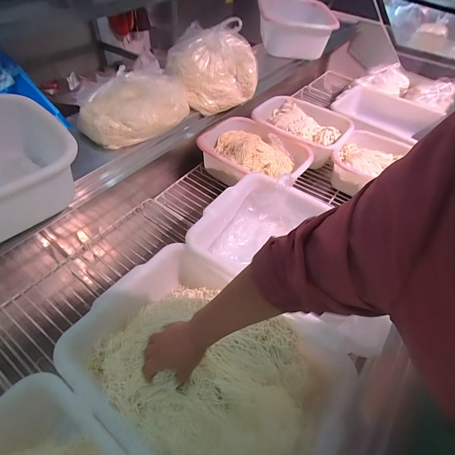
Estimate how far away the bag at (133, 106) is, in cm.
76.4
